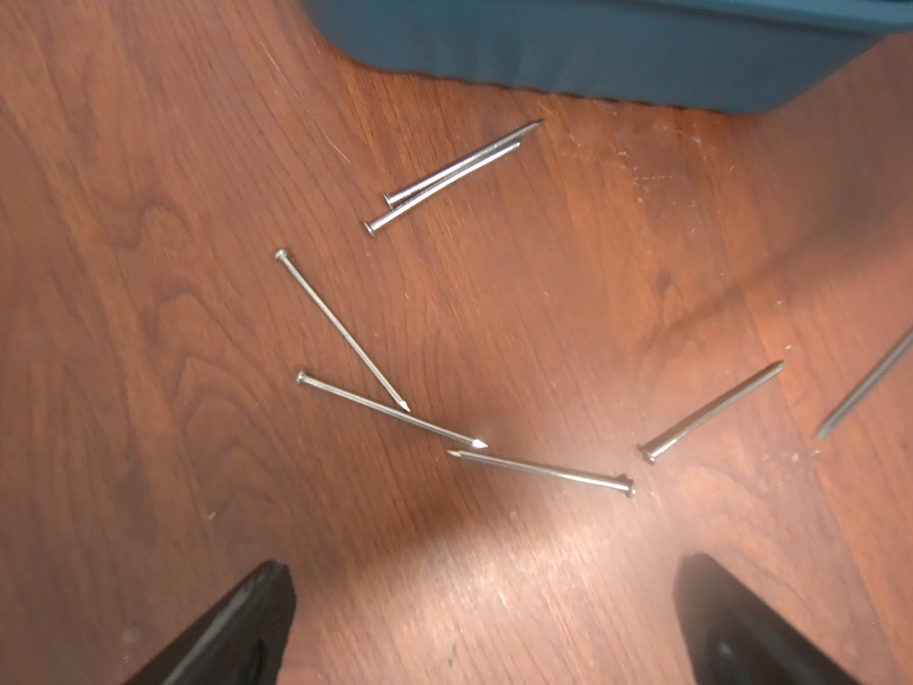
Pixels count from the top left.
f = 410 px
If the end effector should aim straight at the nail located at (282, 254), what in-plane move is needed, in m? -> You point straight at the nail located at (282, 254) after moving 0.080m left and 0.043m up.
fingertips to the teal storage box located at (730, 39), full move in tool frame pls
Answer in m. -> The TCP reaches the teal storage box located at (730, 39) after a tool-frame translation of 0.076m right, 0.108m up and 0.091m forward.
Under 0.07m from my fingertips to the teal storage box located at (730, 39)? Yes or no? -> no
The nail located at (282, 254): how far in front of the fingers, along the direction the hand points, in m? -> To be level with the nail located at (282, 254), the gripper must still advance 0.091m.
